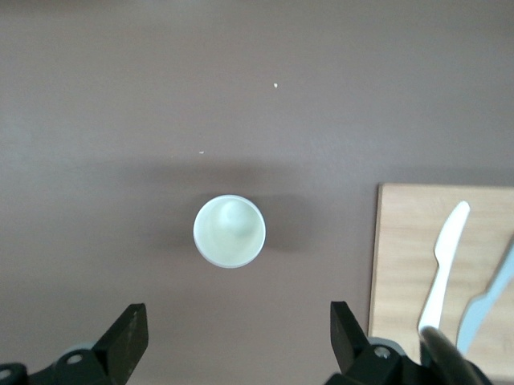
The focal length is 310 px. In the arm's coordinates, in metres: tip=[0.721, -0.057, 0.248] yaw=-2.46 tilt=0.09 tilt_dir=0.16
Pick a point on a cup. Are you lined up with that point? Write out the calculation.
Cup: pixel (229, 228)
Where the gripper would land: (263, 226)
Offset right in the picture ≈ -0.045 m
Offset up in the picture ≈ -0.002 m
Picture right, in the arm's axes = (cos(yaw), sin(yaw)) = (cos(-2.46), sin(-2.46)) = (-0.777, -0.630)
Picture up, in the arm's axes = (-sin(yaw), cos(yaw)) = (0.630, -0.777)
Move = offset right · picture right + offset up · picture up = -0.045 · (-0.777, -0.630) + (-0.002) · (0.630, -0.777) = (0.034, 0.030) m
Goal = tip + move = (0.721, -0.057) + (0.034, 0.030) = (0.755, -0.027) m
Distance to move = √(0.034² + 0.030²) = 0.045 m
Lined up (within 0.02 m)? 0.045 ≥ 0.02, so no
